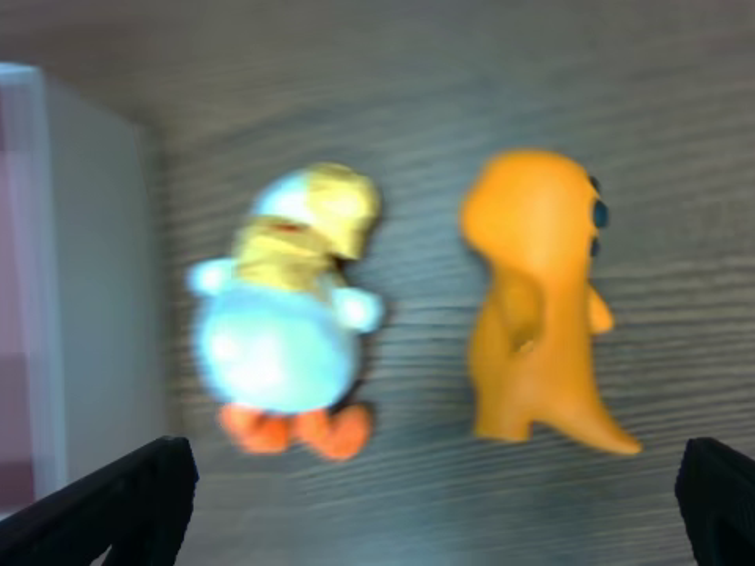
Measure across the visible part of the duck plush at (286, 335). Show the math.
Physical size ≈ 14.3 cm
Edges: (282, 177), (289, 443)
Size in pixels = √((289 - 282)² + (443 - 177)²) = 266 px
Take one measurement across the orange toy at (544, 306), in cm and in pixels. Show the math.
Physical size ≈ 12.3 cm
Edges: (529, 149), (557, 428)
Size in pixels = √((557 - 529)² + (428 - 149)²) = 280 px
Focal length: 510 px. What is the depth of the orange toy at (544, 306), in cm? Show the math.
Depth = focal length · physical size / size in pixels = 510 · 12.3 / 280 = 22.4 cm
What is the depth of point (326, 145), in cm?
28.6
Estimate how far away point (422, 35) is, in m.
0.284
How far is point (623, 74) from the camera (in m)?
0.277
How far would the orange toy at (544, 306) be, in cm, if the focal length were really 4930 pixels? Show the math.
Depth = focal length · physical size / size in pixels = 4930 · 12.3 / 280 = 216.6 cm
